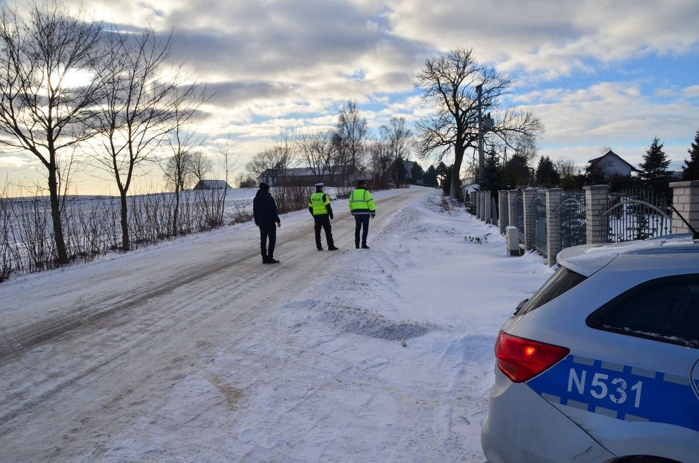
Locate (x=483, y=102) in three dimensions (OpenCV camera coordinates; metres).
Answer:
(10.97, -10.59, 40.12)

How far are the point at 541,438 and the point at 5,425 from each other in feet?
12.8

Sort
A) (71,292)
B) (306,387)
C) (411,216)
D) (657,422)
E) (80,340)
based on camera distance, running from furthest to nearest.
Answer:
(411,216), (71,292), (80,340), (306,387), (657,422)

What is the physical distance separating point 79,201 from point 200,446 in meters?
12.8

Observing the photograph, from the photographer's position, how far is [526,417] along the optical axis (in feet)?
7.82

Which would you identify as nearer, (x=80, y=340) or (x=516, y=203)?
(x=80, y=340)

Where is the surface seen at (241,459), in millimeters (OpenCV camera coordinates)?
(-723, 1527, 3291)

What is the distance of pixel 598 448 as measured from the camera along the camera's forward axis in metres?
2.12

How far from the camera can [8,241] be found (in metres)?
11.7

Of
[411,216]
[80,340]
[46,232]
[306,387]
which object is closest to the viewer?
[306,387]

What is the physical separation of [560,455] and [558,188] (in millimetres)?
9130

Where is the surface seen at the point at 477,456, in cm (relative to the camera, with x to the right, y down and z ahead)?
(87, 153, 333)

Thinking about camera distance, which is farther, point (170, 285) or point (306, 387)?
point (170, 285)

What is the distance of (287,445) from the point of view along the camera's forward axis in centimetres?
347

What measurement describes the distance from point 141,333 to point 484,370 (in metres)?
4.04

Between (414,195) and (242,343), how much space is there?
1753 inches

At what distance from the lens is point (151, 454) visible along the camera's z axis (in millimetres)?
3348

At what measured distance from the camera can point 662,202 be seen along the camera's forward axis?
6.92 m

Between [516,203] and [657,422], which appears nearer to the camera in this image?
[657,422]

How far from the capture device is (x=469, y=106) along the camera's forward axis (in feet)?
142

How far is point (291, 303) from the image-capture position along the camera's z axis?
23.9ft

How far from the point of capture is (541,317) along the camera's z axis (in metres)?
2.49

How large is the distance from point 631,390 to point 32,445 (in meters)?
3.86
